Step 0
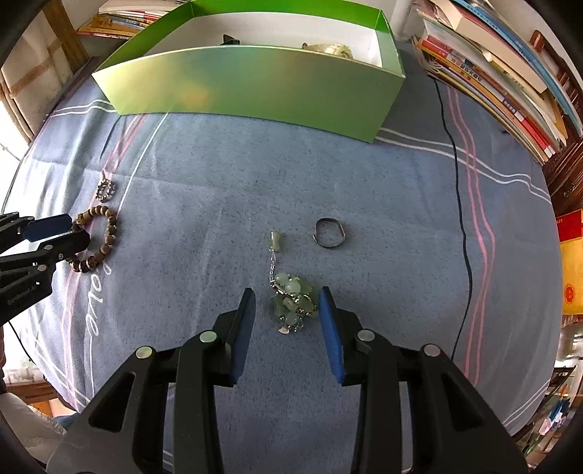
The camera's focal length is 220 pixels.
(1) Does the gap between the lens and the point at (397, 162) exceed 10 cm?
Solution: yes
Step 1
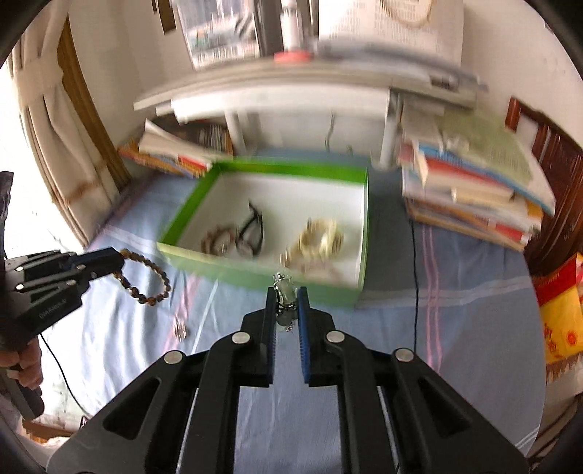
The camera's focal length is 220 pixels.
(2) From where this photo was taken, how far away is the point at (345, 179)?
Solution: about 36.1 cm
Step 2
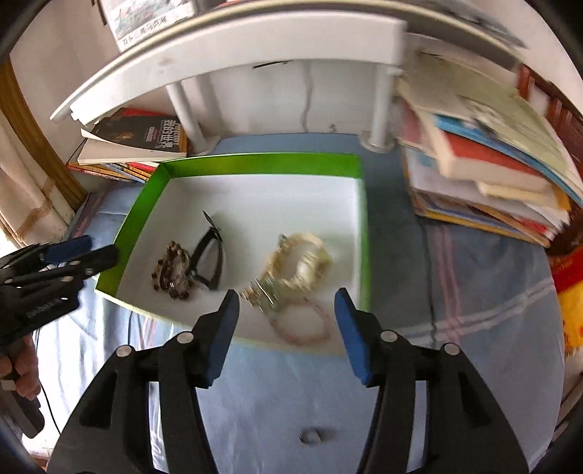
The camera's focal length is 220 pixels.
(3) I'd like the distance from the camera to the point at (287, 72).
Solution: about 32.2 cm
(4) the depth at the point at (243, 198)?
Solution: about 31.1 cm
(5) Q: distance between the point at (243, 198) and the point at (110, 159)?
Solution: about 25.9 cm
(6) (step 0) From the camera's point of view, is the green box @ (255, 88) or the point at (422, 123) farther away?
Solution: the point at (422, 123)
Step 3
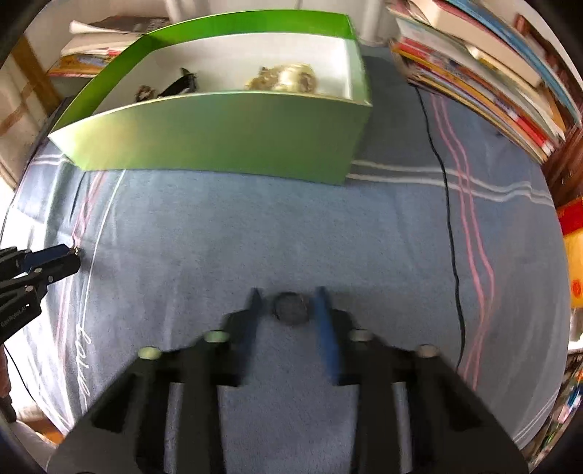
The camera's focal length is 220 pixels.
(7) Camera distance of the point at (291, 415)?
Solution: about 10.4 cm
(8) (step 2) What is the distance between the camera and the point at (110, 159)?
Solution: about 28.0 cm
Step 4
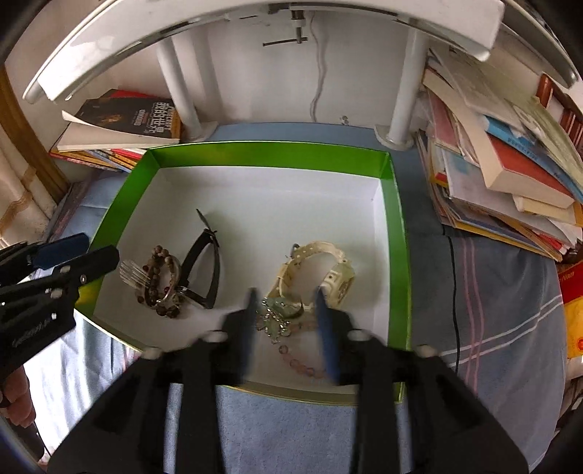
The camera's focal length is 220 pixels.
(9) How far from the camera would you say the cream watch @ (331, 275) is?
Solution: about 16.5 cm
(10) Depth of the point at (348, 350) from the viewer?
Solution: about 7.0 cm
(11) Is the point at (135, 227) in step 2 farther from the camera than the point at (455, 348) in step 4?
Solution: yes
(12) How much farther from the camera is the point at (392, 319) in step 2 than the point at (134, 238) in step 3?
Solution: 5.9 cm
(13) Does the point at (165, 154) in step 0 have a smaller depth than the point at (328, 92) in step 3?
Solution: yes
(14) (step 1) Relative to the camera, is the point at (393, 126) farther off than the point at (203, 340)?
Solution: yes
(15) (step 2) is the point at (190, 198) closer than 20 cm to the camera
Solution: no
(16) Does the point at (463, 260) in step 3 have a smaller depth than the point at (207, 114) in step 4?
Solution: yes
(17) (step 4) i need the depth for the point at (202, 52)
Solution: about 26.2 cm
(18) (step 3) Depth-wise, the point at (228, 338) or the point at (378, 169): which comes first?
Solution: the point at (228, 338)
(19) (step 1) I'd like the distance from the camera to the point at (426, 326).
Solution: about 24.5 cm
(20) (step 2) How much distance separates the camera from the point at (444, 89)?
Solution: about 13.9 cm
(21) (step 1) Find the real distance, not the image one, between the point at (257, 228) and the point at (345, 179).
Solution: about 16.7 cm
